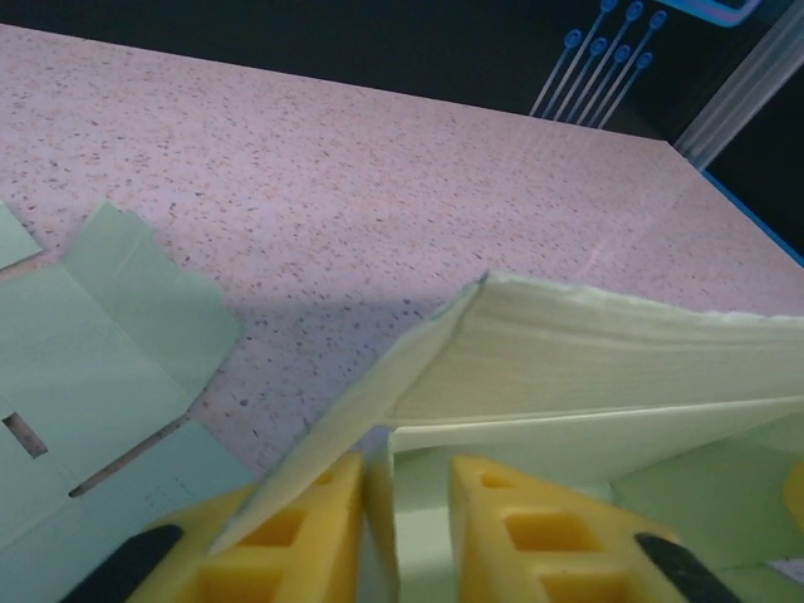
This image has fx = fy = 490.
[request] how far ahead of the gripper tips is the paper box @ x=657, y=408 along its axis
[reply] 1 in.
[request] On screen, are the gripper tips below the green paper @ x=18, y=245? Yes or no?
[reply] Yes.
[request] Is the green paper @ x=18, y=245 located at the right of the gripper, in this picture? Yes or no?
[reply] No.
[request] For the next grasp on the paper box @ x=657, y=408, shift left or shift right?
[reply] Right.
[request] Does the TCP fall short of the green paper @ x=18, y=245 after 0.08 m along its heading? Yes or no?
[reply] Yes.
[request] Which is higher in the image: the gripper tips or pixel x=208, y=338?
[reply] Pixel x=208, y=338.
